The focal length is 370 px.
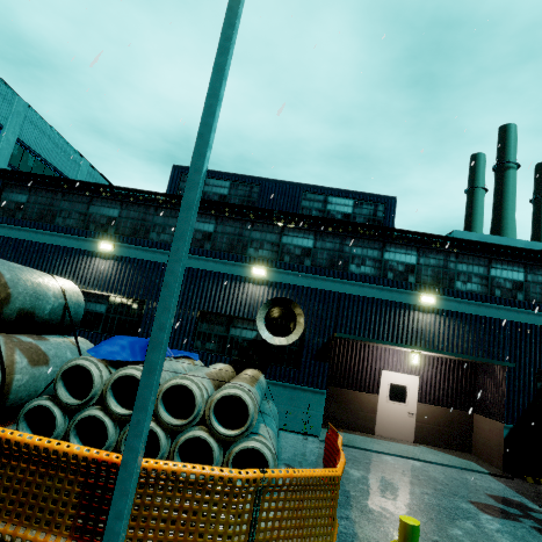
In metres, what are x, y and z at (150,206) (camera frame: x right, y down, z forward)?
(-4.81, -2.59, 14.67)

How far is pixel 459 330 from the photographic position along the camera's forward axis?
13326mm

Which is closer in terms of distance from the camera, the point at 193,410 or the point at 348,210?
the point at 193,410

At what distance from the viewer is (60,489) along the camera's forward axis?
14.3ft

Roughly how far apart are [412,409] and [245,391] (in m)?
9.82

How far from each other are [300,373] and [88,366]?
7.45 meters

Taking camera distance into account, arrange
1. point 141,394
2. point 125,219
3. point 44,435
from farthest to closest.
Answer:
point 125,219, point 44,435, point 141,394

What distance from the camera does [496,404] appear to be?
1333 centimetres

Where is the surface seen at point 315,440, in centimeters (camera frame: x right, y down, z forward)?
(145, 558, 1237)

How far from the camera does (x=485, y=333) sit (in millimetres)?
13279

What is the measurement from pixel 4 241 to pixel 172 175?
755cm

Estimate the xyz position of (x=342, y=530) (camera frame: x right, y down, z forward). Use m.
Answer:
(1.21, 4.39, 6.38)

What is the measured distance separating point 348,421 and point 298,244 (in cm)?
723

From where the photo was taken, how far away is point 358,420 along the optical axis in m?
14.7

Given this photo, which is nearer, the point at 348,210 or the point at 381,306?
the point at 381,306

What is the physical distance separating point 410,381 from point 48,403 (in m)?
12.6

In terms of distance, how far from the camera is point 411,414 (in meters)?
14.7

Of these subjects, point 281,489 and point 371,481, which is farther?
point 371,481

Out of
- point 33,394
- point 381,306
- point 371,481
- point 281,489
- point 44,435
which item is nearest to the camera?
point 281,489

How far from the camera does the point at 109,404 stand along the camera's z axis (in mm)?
7561

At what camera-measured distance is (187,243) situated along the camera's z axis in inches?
176

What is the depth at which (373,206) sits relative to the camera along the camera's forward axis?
1760 centimetres

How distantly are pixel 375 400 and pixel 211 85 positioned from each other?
44.2 ft
